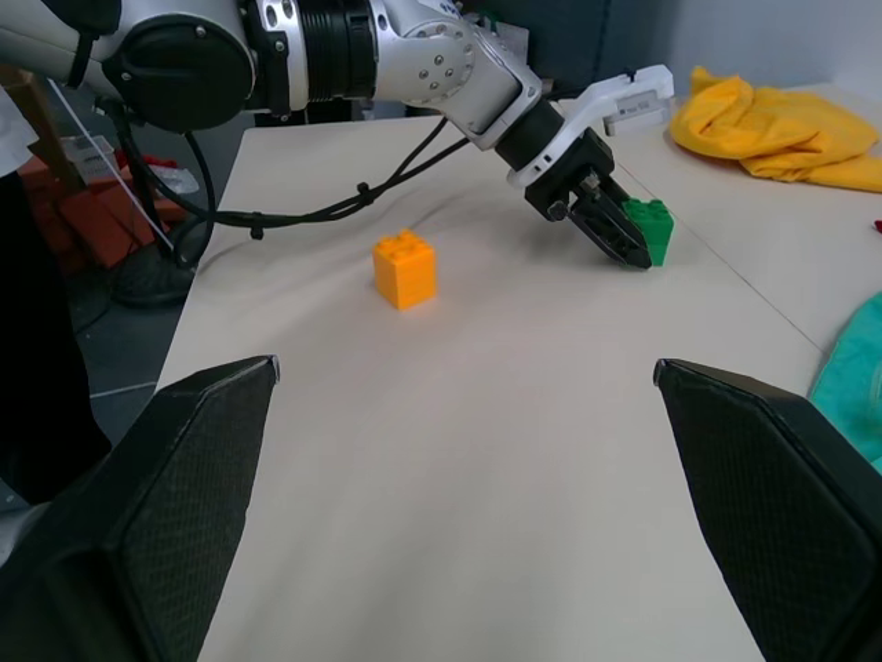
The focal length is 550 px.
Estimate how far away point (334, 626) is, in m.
0.20
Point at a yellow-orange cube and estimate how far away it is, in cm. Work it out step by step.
Position in the image: (405, 255)
Endpoints: (401, 232), (408, 306)
Apparent span = √((408 - 401)² + (306 - 232)²) = 74 px
Real span ≈ 4.8 cm
Distance from the camera = focal length × real span / apparent span = 550 × 4.8 / 74 = 35.7 cm
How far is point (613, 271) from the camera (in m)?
0.39
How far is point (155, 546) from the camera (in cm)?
5.8
